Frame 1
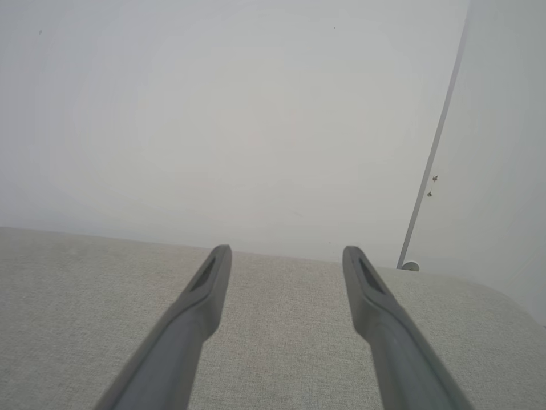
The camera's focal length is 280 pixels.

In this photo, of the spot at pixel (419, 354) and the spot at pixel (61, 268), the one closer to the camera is the spot at pixel (419, 354).
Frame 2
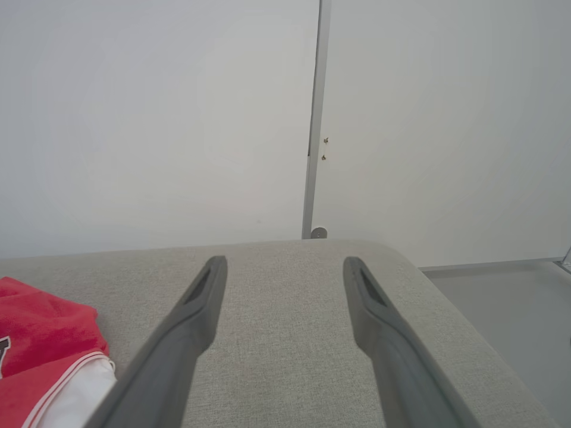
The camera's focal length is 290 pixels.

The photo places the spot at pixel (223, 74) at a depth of 49.6 cm.
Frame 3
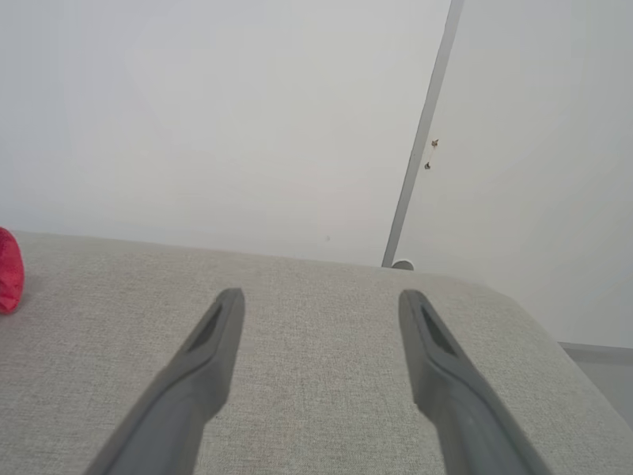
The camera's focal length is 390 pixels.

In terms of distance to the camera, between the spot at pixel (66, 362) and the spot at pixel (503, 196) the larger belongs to the spot at pixel (503, 196).
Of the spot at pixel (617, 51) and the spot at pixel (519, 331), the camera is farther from the spot at pixel (617, 51).
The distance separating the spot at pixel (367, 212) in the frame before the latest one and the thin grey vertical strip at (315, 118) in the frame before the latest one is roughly 27.9 cm.
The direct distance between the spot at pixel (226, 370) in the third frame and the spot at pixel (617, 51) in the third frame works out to 71.5 cm.
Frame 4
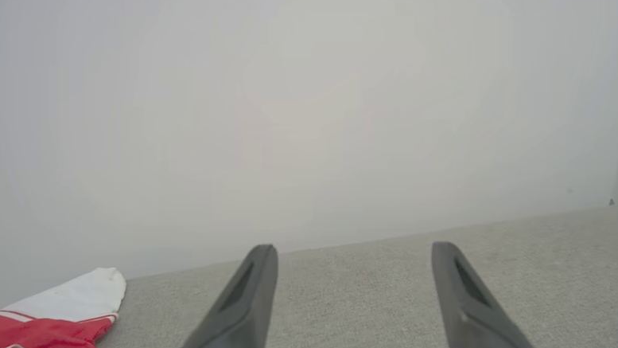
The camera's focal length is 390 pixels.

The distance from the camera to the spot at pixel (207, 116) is 55.2 cm.
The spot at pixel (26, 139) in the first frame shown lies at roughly 59.6 cm from the camera.
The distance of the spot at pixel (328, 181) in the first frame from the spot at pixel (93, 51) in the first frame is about 51.0 cm.
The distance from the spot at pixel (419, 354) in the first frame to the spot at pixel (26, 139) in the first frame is 78.9 cm.
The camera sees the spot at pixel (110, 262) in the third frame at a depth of 38.0 cm.
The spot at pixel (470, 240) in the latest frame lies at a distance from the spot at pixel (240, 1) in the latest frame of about 39.5 cm.
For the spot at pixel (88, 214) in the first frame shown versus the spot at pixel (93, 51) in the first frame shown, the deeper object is the spot at pixel (88, 214) in the first frame shown.
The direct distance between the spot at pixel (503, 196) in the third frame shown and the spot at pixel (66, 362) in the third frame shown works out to 63.7 cm.
